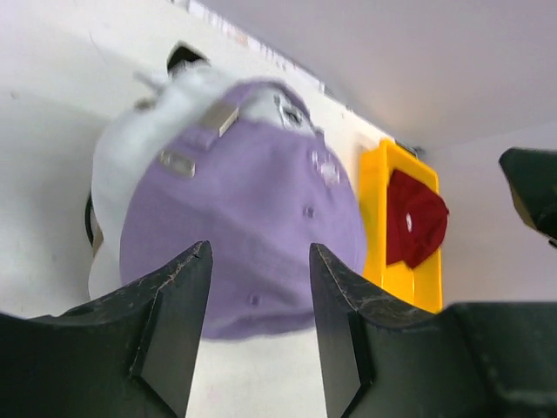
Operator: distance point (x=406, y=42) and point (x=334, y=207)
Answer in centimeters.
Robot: 48.1 cm.
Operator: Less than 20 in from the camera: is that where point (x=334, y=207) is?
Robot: Yes.
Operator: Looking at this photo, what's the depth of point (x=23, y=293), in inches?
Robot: 12.4 in.
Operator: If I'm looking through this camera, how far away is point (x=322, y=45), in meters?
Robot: 0.582 m.
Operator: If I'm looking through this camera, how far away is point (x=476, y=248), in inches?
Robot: 31.7 in.
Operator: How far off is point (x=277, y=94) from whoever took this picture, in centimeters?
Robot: 22.2 cm.
